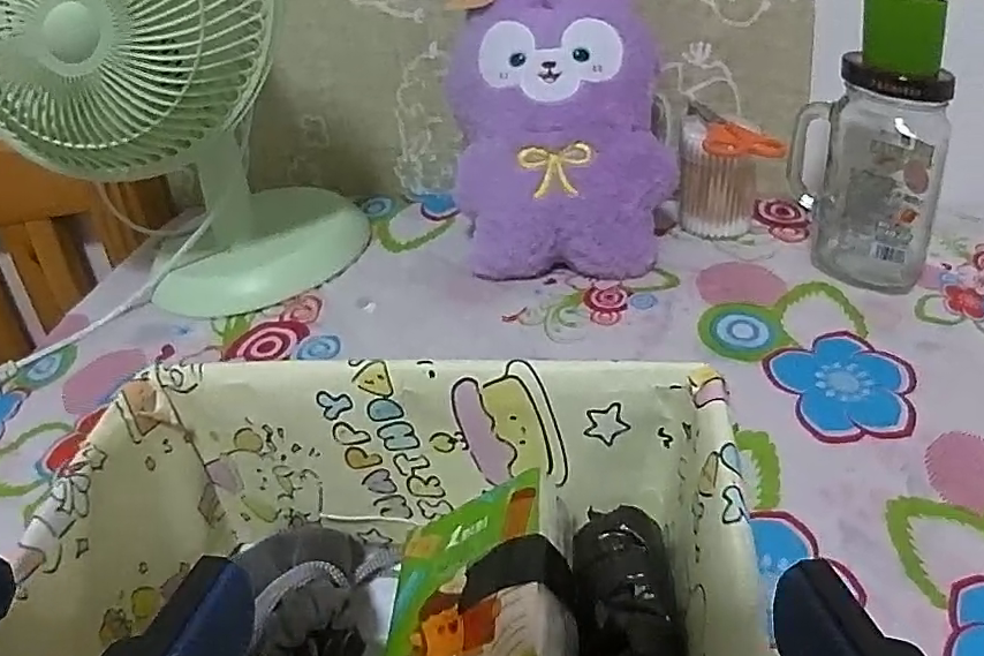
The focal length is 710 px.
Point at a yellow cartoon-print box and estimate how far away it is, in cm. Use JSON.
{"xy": [426, 377], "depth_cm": 21.4}
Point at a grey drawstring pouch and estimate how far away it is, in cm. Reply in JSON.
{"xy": [299, 598], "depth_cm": 20.8}
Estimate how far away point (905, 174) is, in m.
0.36
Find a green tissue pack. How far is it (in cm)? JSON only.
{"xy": [476, 633], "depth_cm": 16.7}
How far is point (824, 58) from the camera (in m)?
0.45
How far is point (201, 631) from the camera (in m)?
0.09
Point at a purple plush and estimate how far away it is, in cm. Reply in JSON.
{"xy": [558, 123], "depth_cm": 40.2}
